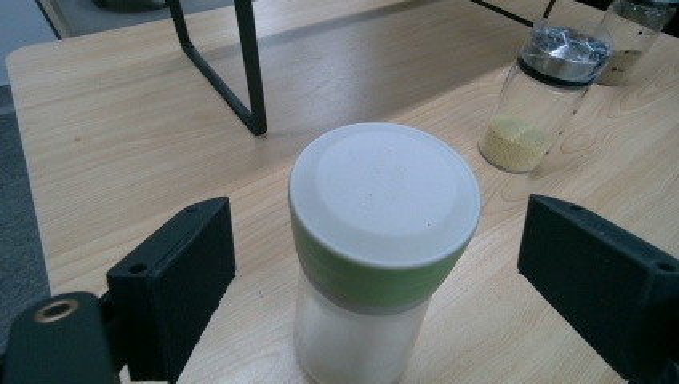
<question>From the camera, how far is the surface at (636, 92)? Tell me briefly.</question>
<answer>That's 48.3 centimetres.</answer>
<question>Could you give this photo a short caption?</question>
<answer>Gripper poised around a green-and-white-topped container</answer>
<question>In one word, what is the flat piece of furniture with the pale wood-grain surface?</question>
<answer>Table</answer>
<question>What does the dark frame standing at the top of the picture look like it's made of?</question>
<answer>It looks like it's made of black-painted metal.</answer>
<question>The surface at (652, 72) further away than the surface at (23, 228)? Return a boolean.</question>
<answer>false</answer>
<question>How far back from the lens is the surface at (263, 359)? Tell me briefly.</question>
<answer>It's roughly 22.9 centimetres from the lens.</answer>
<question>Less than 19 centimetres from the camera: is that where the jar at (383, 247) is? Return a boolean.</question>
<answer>true</answer>
